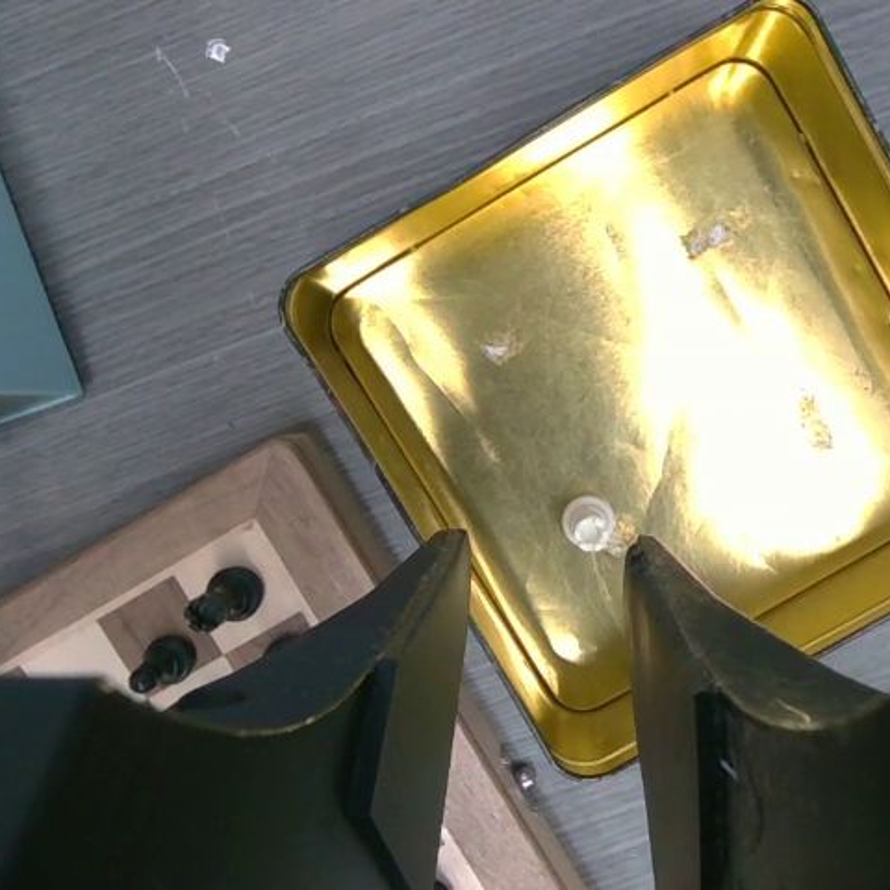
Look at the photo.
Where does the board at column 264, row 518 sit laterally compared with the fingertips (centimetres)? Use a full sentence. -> Measured sideways from the fingers, the position of the board at column 264, row 518 is 9.1 cm to the left.
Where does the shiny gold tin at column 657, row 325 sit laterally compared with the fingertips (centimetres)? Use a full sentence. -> Measured sideways from the fingers, the position of the shiny gold tin at column 657, row 325 is 3.7 cm to the right.
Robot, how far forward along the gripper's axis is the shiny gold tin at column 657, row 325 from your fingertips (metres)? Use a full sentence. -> Measured along the approach axis, the fingertips are short of the shiny gold tin at column 657, row 325 by 0.126 m.
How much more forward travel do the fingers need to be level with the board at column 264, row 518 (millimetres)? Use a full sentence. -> Along the tool axis, the board at column 264, row 518 sits beyond the tool tip by 67 mm.
